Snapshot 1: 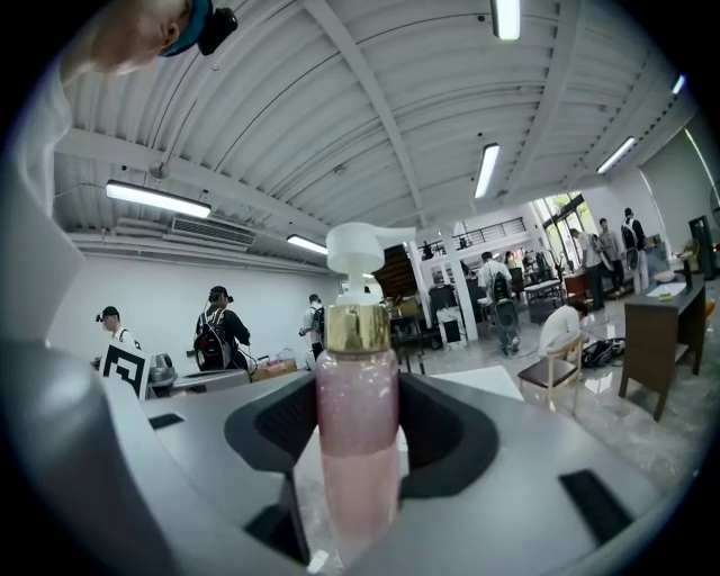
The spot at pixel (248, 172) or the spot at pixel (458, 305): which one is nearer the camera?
Of the spot at pixel (248, 172) and the spot at pixel (458, 305), the one in front from the camera's view is the spot at pixel (248, 172).

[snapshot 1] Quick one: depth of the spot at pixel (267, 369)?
Along the camera's viewing axis, the spot at pixel (267, 369) is 2.16 meters out.

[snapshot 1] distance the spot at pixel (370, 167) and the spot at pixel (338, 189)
The straight-line distance between the spot at pixel (370, 167) and the spot at pixel (338, 189) is 0.56 meters.

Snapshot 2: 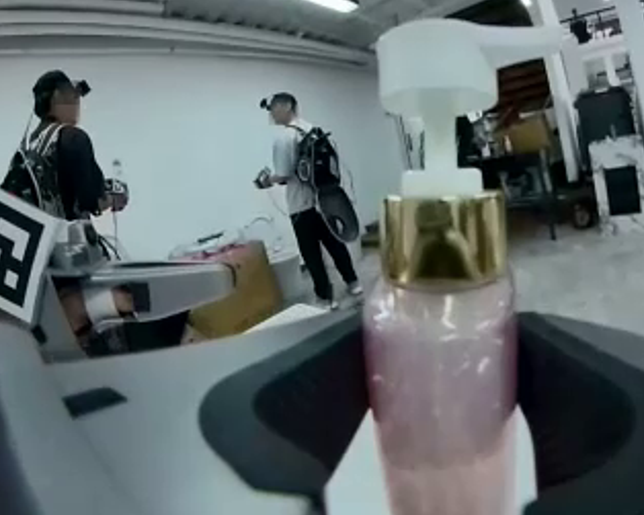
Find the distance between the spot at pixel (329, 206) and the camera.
Seen from the camera, the spot at pixel (329, 206) lies at a depth of 2.34 meters.

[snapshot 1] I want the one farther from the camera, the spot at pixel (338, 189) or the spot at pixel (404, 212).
Between the spot at pixel (338, 189) and the spot at pixel (404, 212), the one lying at greater depth is the spot at pixel (404, 212).

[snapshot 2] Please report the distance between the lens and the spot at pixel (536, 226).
The spot at pixel (536, 226) has a depth from the camera of 2.66 meters.

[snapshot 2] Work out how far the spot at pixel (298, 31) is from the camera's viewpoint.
The distance from the camera to the spot at pixel (298, 31) is 3.28 meters.

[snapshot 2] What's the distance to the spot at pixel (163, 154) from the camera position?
Looking through the camera, the spot at pixel (163, 154) is about 2.84 meters away.

